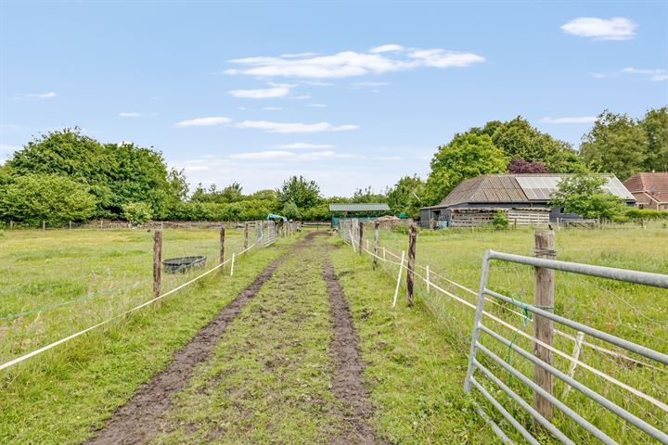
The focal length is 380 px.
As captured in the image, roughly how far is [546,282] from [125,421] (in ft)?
12.8

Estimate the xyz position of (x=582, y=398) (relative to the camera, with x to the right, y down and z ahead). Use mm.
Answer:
(2140, 1516, 3318)

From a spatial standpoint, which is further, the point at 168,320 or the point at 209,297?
the point at 209,297

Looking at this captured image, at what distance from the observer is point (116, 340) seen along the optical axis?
18.1 feet

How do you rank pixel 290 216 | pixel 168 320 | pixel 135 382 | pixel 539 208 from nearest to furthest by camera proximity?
pixel 135 382
pixel 168 320
pixel 539 208
pixel 290 216

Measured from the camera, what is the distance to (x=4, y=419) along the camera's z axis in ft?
11.6

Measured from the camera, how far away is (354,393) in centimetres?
414

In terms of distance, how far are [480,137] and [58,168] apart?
5265 cm

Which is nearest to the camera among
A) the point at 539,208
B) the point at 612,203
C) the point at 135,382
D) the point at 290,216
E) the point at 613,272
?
the point at 613,272

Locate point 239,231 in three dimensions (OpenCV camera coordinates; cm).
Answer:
(-1029, 96, 4206)

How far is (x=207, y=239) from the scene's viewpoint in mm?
29750

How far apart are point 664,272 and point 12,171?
6047cm

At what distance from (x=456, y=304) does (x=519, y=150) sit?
56012mm

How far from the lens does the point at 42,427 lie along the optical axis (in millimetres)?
3467

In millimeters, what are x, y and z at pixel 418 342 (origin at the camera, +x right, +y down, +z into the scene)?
(1209, 1711, 5480)

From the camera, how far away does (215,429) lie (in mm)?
3439

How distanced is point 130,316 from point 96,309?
0.77 meters

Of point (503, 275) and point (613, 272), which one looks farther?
point (503, 275)

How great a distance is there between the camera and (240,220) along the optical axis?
185 ft

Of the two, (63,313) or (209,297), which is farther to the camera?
(209,297)

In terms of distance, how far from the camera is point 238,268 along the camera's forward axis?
12.5 meters

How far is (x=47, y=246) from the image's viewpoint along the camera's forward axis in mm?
22047

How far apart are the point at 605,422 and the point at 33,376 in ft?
17.8
